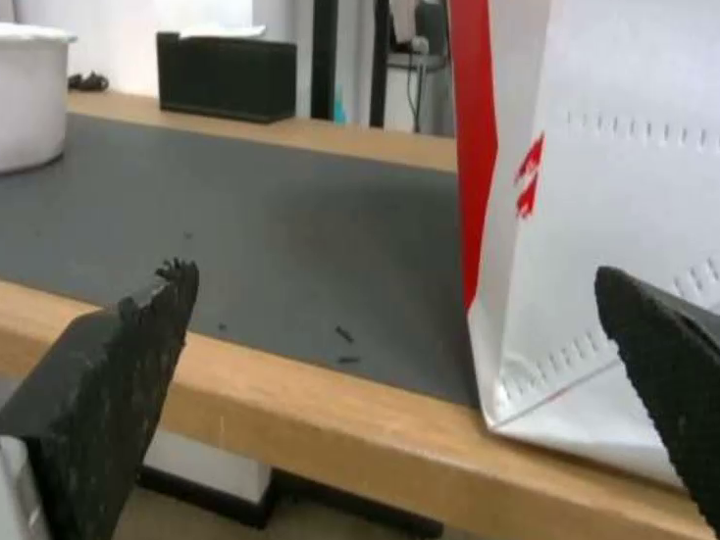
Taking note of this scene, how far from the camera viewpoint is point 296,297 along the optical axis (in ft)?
1.01

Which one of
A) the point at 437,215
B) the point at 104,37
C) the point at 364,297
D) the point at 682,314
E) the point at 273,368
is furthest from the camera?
the point at 104,37

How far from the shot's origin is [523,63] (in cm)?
17.8

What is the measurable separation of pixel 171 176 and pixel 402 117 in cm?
160.6

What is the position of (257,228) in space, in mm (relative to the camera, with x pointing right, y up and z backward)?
(-84, 25, -393)

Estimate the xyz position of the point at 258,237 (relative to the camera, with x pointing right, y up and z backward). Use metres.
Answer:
(-0.080, 0.019, -0.379)

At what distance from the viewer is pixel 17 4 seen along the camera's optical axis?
0.99 m

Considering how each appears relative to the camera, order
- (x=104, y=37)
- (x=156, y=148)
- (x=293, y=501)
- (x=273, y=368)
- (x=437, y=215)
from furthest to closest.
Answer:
1. (x=293, y=501)
2. (x=104, y=37)
3. (x=156, y=148)
4. (x=437, y=215)
5. (x=273, y=368)

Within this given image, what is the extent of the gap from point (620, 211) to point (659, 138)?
2.2 cm

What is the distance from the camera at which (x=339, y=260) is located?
0.36m

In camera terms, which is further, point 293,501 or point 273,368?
point 293,501

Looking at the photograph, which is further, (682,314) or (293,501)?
(293,501)

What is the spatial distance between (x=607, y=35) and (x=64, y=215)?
401mm

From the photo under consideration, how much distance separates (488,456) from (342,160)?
0.42 metres

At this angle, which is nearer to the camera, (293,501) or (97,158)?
(97,158)

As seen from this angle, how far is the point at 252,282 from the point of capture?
0.32 meters

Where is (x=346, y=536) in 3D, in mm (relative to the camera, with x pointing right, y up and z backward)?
(-32, -488, -1156)

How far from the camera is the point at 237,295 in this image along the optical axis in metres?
0.31

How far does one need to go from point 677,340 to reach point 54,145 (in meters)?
0.55

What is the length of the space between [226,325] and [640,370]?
0.730 ft

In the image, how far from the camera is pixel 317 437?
0.23 m

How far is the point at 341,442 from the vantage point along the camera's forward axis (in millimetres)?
223

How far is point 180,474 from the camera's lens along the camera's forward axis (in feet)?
3.99
